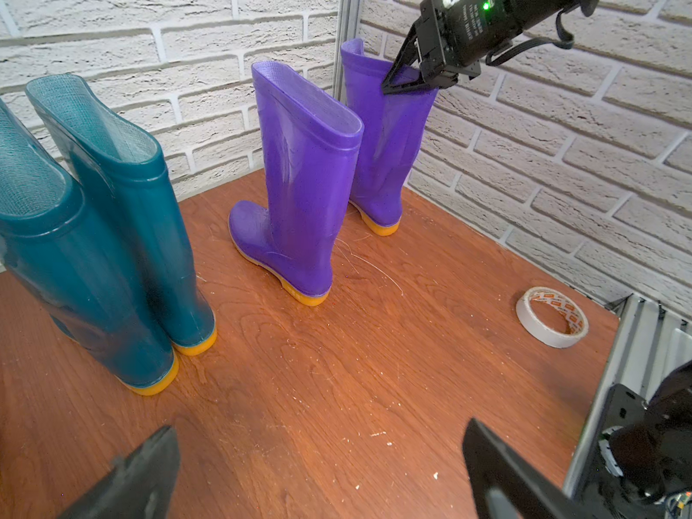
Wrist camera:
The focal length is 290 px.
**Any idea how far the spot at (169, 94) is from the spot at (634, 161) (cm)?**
75.1 centimeters

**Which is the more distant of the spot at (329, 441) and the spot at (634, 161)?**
the spot at (634, 161)

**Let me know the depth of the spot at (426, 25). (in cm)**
34.0 centimeters

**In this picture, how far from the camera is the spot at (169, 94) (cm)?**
48.2 centimeters

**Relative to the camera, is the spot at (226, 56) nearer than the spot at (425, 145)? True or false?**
true

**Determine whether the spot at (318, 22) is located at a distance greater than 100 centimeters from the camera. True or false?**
false

